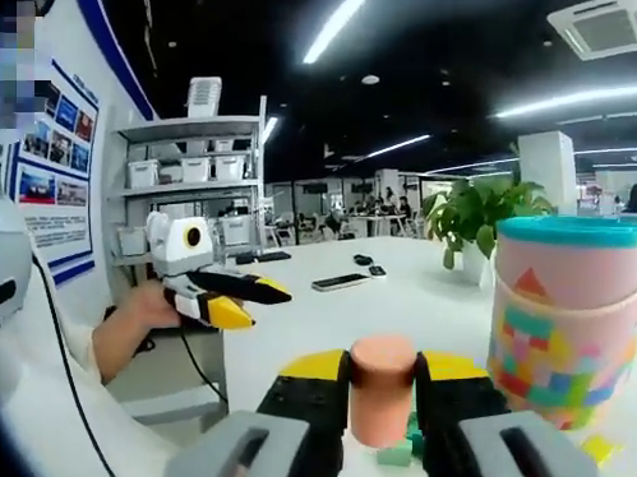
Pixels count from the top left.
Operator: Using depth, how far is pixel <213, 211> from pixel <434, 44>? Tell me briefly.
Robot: 5.19 m or so.
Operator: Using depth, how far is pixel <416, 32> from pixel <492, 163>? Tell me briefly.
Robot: 3.91 m or so.
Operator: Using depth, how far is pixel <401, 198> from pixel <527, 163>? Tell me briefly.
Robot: 2.87 m or so.
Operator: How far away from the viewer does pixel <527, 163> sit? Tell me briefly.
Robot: About 3.78 m from the camera.
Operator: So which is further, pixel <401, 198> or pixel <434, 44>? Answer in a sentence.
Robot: Pixel <401, 198> sits farther back.
